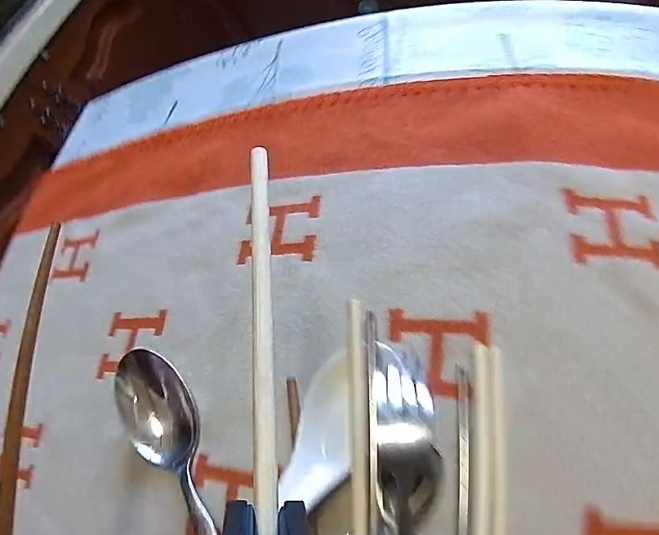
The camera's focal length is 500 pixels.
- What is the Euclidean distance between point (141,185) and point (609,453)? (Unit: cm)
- 32.4 cm
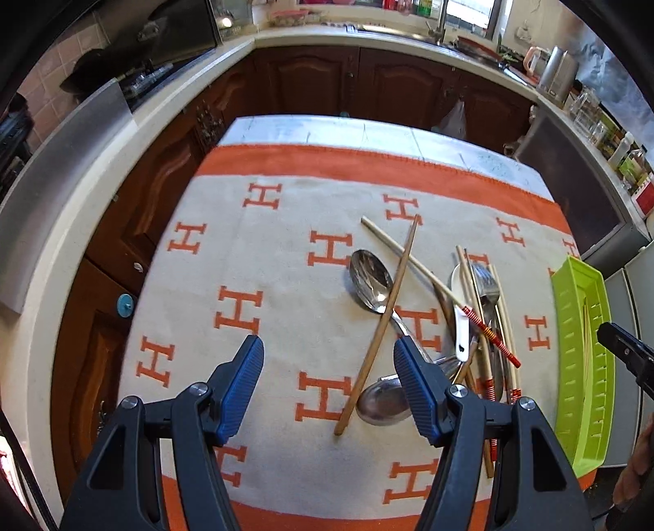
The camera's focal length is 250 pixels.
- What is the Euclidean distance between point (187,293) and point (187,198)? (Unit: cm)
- 14.6 cm
